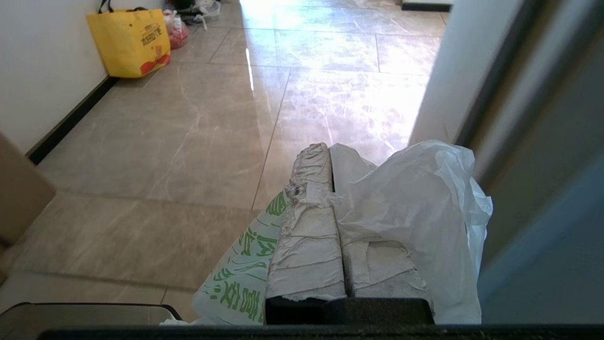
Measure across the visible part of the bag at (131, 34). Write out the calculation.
Real size ≈ 30.1 cm
Edges: (97, 47), (164, 23)
Apparent size = √((164 - 97)² + (47 - 23)²) = 71 px
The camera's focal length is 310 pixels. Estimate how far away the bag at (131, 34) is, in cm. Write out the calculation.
Distance from the camera = focal length × real size / apparent size = 310 × 30.1 / 71 = 131.4 cm
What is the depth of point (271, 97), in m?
1.284
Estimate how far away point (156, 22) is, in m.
1.357
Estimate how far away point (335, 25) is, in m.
1.773
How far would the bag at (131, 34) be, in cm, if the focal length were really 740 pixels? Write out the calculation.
Distance from the camera = focal length × real size / apparent size = 740 × 30.1 / 71 = 313.7 cm
